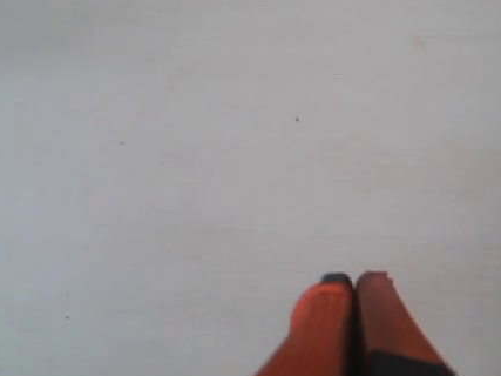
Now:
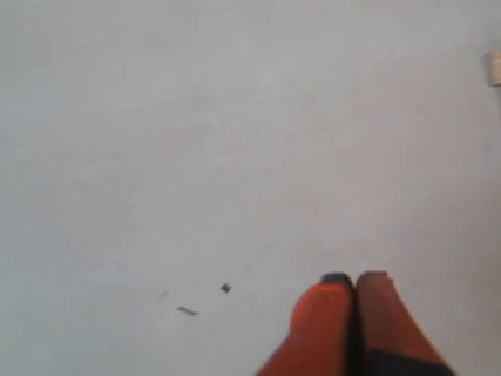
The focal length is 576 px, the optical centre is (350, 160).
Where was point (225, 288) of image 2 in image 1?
out of view
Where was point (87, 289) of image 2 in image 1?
hidden
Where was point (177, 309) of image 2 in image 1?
out of view
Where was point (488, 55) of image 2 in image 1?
out of view
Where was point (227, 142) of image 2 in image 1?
[496, 286]
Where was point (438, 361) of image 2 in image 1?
on the gripper
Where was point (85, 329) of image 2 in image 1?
out of view
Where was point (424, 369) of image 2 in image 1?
on the gripper
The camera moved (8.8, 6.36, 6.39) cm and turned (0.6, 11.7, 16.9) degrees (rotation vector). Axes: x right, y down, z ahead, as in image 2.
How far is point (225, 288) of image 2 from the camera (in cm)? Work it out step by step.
Same point in image 1: out of view, so can't triangulate
Depth by eye: about 25.3 cm
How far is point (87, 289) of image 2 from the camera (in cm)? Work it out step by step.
Same point in image 1: hidden, so can't triangulate
Depth by eye: about 23.7 cm
